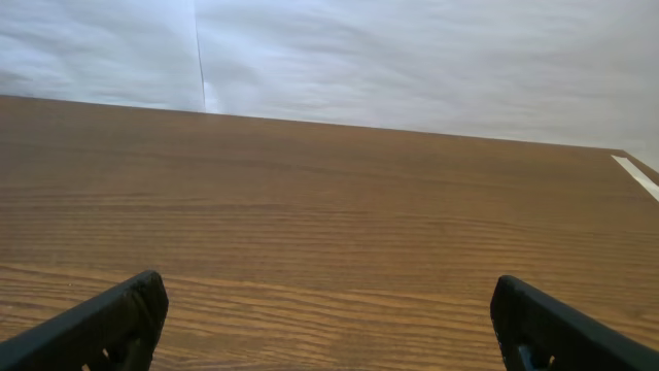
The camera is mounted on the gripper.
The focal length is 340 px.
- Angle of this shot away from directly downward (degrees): 57
